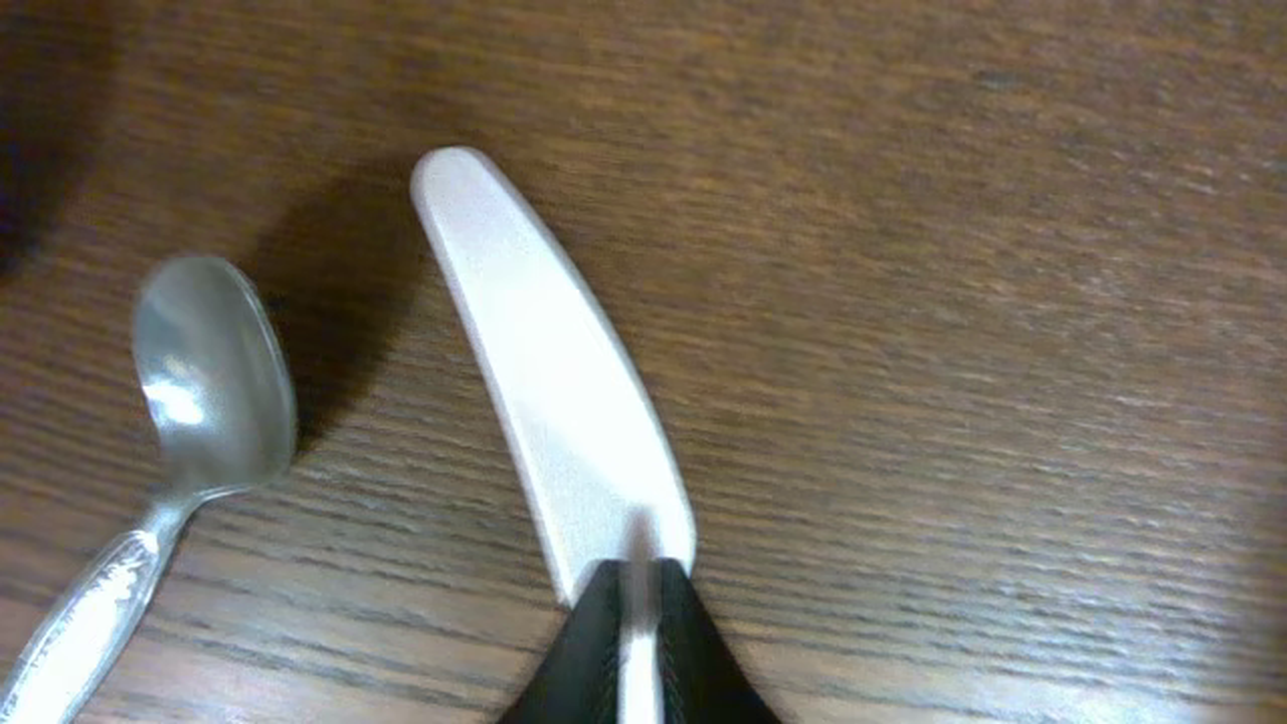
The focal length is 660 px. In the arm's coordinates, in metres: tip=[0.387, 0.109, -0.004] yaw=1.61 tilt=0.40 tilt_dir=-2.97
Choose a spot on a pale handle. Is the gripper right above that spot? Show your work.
Pale handle: at (83, 634)
Where the gripper would land: (641, 583)
Error right in the image ≈ -0.093 m
Error up in the image ≈ -0.012 m
Image right, in the arm's axes = (cos(yaw), sin(yaw)) = (cos(1.61), sin(1.61)) = (-0.039, 0.999)
Image up, in the arm's axes = (-sin(yaw), cos(yaw)) = (-0.999, -0.039)
Move = error right * image right + error up * image up = -0.093 * (-0.039, 0.999) + (-0.012) * (-0.999, -0.039) = (0.016, -0.092) m
Target = tip + move = (0.387, 0.109) + (0.016, -0.092) = (0.403, 0.017) m
Distance to move = sqrt(0.016^2 + (-0.092)^2) = 0.093 m
Lined up (within 0.02 m)? 0.093 >= 0.02, so no
